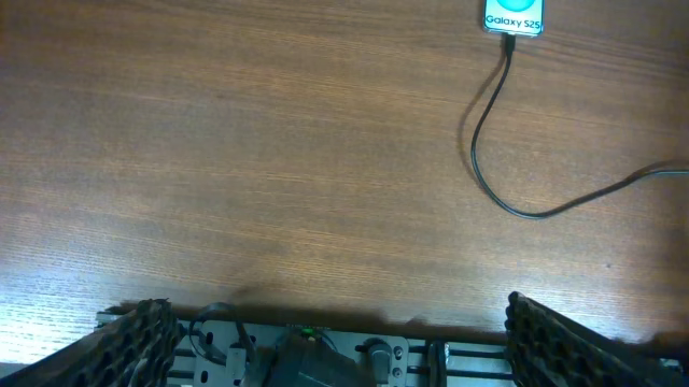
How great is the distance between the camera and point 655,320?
15.33 inches

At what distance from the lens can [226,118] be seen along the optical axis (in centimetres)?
37.3

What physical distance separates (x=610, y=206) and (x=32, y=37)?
66.1 cm

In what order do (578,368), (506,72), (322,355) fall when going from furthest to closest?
(506,72), (322,355), (578,368)

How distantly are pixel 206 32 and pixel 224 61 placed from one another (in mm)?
39

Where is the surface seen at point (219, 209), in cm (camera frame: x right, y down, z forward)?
(-13.2, 1.5, 36.4)

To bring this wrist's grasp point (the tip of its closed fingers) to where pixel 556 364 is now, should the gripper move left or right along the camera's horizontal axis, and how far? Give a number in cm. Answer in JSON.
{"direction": "right", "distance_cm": 5.0}

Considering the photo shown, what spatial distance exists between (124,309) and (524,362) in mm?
379

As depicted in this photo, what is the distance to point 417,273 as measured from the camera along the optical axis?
14.71 inches

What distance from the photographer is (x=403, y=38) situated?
397 mm

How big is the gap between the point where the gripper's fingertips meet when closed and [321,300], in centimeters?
28.0

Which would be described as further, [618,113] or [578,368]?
[618,113]

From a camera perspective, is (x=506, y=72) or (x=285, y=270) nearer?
(x=285, y=270)

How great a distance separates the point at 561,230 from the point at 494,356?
0.158 m

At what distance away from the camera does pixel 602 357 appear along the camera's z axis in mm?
65

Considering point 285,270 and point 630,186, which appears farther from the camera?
point 630,186

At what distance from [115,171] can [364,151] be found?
0.261m

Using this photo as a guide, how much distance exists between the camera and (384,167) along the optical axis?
0.382 metres

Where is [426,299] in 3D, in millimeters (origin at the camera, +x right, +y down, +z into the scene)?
(87, 112, 372)

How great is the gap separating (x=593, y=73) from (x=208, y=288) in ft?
1.643

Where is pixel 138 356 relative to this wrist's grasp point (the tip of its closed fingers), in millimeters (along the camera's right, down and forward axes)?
(-47, 4, -16)

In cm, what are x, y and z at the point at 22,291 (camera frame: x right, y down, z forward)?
(-31.9, 9.6, 34.2)

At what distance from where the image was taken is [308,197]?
0.372m

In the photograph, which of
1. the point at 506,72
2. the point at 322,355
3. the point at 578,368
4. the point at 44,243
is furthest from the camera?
the point at 506,72

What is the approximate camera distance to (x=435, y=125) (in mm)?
391

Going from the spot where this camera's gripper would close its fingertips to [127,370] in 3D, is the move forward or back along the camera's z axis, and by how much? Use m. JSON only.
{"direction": "back", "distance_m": 0.017}

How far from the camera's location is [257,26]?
1.264 ft
